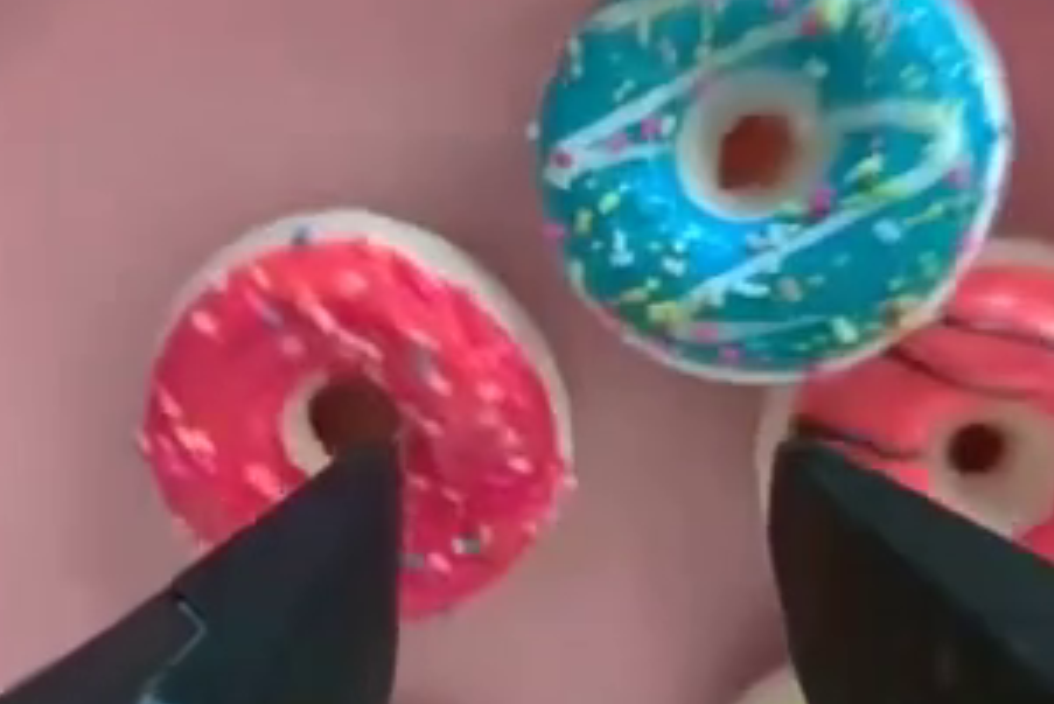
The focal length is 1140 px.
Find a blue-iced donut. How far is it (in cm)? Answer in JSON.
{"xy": [775, 127], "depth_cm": 11.6}
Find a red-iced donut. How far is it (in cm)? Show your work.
Pixel: (348, 334)
Opposite edges: (165, 333), (570, 478)
Span in pixels = √((570 − 165)² + (478 − 333)²) = 430 px
Real span ≈ 4.9 cm
Distance from the camera = focal length × real span / span in pixels = 1140 × 4.9 / 430 = 13.0 cm
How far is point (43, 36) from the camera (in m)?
0.127
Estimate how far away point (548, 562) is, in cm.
14.9
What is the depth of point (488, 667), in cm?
15.2
